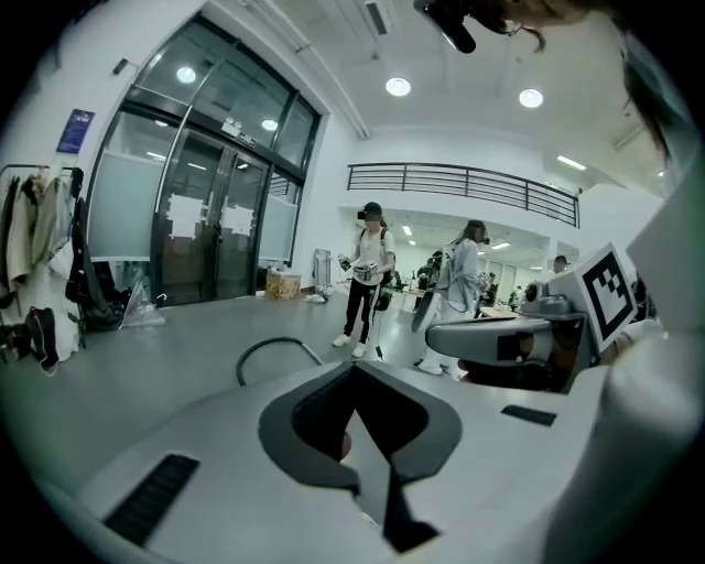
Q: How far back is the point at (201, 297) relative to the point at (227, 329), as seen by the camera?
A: ~45 centimetres
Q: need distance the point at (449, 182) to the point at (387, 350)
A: ~388 centimetres
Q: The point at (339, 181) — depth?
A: ~409 centimetres
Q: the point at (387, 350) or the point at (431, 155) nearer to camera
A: the point at (387, 350)
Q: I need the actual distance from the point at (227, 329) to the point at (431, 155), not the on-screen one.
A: ~529 centimetres
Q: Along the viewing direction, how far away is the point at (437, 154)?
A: ~329 centimetres
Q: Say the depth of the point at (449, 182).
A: ~323 centimetres
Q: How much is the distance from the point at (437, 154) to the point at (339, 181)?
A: ~262 centimetres
